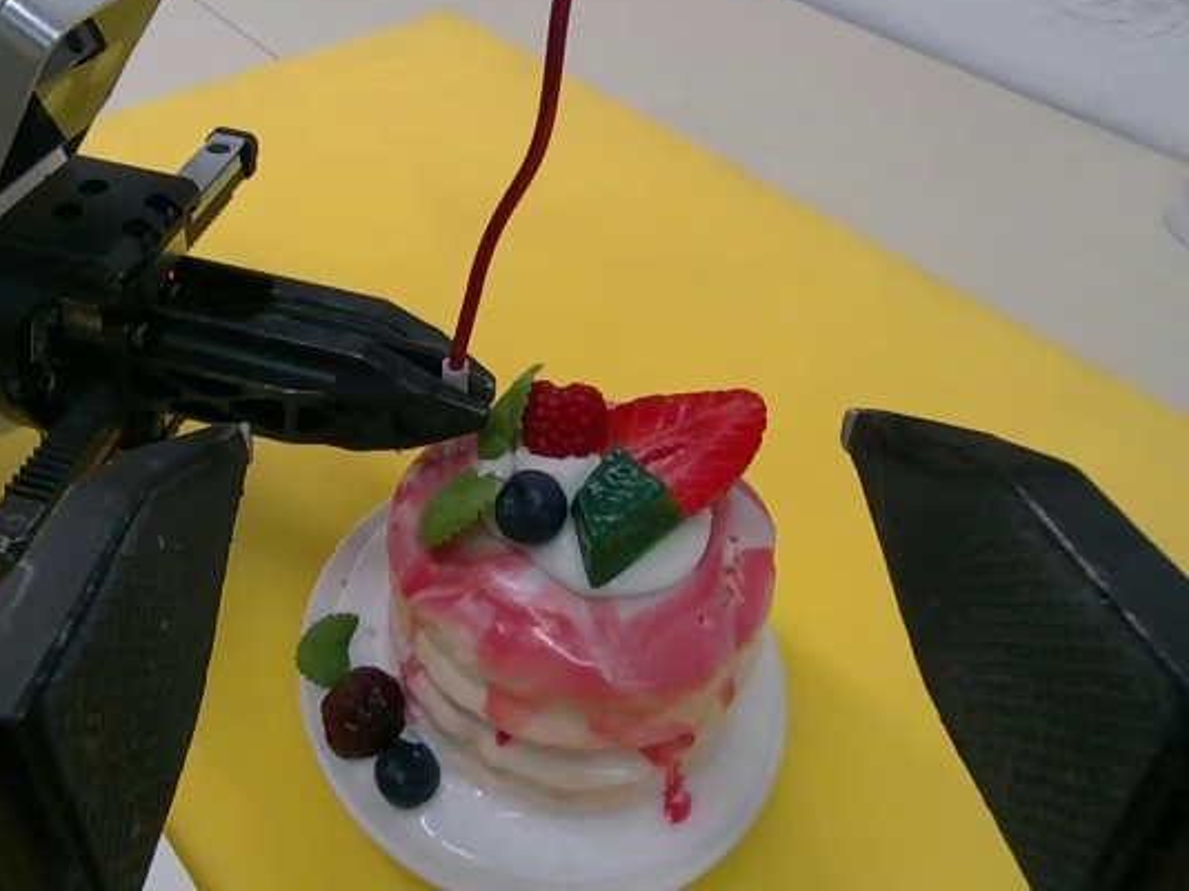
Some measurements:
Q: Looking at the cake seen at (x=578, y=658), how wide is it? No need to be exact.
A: 7 cm
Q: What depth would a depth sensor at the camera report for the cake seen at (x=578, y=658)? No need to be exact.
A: 16 cm
